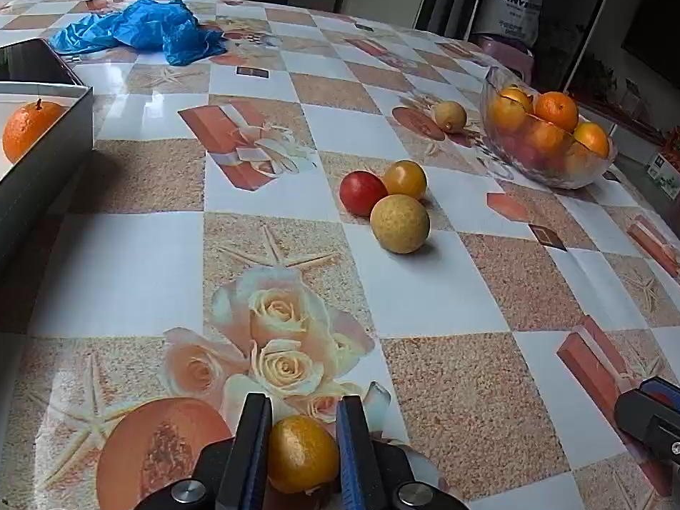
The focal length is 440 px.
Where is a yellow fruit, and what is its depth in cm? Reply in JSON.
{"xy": [406, 180], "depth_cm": 21.2}
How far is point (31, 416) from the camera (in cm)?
11.0
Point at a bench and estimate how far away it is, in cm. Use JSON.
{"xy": [515, 280], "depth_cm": 20.3}
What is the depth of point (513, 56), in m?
1.422
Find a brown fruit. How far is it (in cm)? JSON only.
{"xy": [398, 223], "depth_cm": 18.0}
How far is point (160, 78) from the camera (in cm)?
27.8
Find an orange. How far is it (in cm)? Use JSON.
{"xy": [29, 130], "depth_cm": 16.3}
